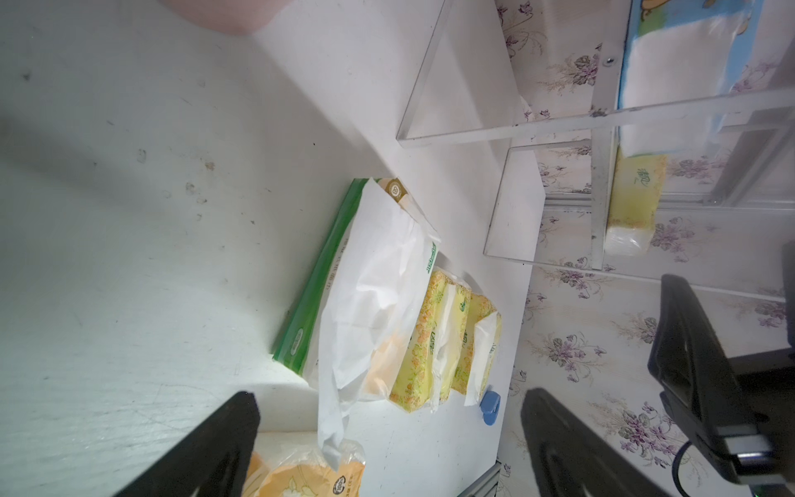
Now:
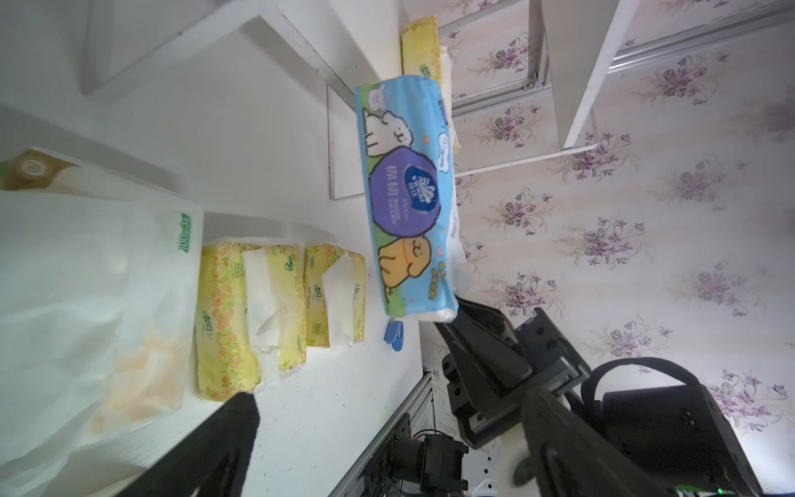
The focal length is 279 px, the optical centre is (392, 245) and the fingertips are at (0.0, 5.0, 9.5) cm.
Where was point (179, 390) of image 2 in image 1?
[391, 381]
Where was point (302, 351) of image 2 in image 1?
[449, 388]
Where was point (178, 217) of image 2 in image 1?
[431, 244]
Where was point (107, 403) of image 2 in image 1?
[369, 371]
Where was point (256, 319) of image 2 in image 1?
[437, 344]
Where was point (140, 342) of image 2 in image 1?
[391, 332]
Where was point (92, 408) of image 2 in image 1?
[366, 371]
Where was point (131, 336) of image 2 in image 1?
[390, 326]
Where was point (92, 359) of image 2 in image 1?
[379, 334]
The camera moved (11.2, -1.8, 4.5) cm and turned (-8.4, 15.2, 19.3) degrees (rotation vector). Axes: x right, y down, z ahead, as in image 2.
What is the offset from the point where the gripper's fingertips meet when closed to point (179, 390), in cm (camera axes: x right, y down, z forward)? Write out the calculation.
Match in image 1: (391, 381)
Lens distortion: small
With the camera's turn undone = (391, 381) rotated by (8.4, -15.2, -19.3) degrees = (356, 341)
Disparity in x = 356 − 179 = 177 px
Pixels from centre = 356 − 392 = -36 px
Depth = (focal length × move right − pixels from centre × move ahead) / disparity = (279 × 11.2 − (-36) × 4.5) / 177 = (3124.8 − (-162)) / 177 = 3286.8 / 177 = 18.6 cm
Right of the camera ≈ -14.3 cm
Down from the camera ≈ 9.1 cm
From the fingertips = (right, down, depth) − fingertips = (-14.3, 9.1, 18.6) − (0.0, 5.0, 9.5) = (-14.3, 4.1, 9.1) cm
Is that point where the fingertips would close? no
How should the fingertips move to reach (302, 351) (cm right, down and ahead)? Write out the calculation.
Match in image 1: (449, 388)
Lens distortion: small
With the camera's turn undone = (449, 388) rotated by (8.4, -15.2, -19.3) degrees = (408, 324)
Disparity in x = 408 − 302 = 106 px
Pixels from centre = 408 − 392 = 16 px
Depth = (focal length × move right − pixels from centre × move ahead) / disparity = (279 × 11.2 − 16 × 4.5) / 106 = (3124.8 − 72) / 106 = 3052.8 / 106 = 28.8 cm
Right of the camera ≈ -9.3 cm
Down from the camera ≈ 10.3 cm
From the fingertips = (right, down, depth) − fingertips = (-9.3, 10.3, 28.8) − (0.0, 5.0, 9.5) = (-9.3, 5.3, 19.3) cm
Is that point where the fingertips would close? no
